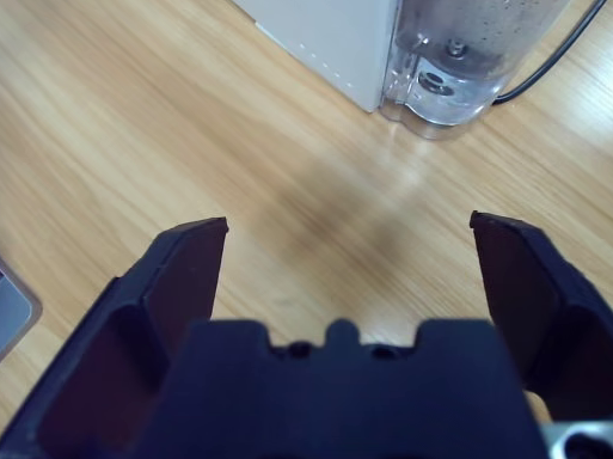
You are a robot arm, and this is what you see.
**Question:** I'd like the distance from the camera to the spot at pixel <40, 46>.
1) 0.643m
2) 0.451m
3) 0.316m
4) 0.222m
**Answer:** 3

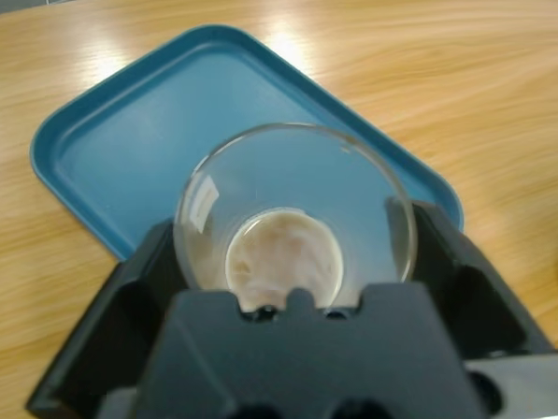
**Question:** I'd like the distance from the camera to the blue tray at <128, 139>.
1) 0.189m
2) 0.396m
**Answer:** 1

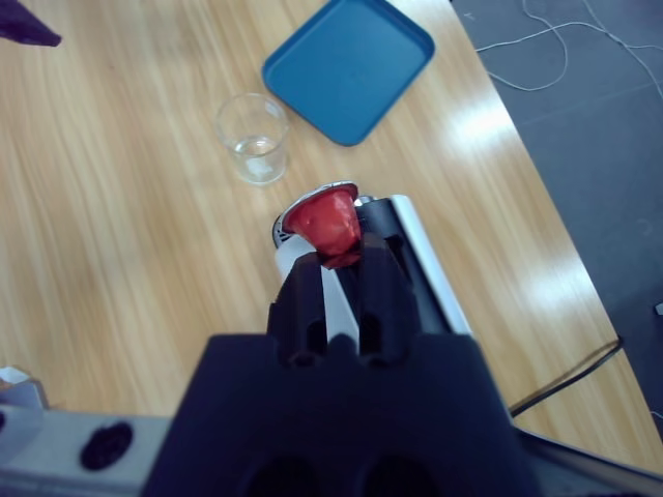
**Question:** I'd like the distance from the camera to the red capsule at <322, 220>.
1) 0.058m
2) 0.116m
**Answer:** 2

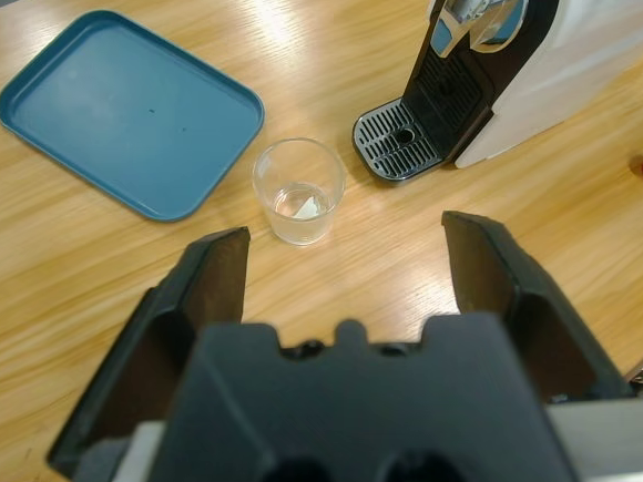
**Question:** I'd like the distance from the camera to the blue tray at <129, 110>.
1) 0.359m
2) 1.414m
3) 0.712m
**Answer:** 1

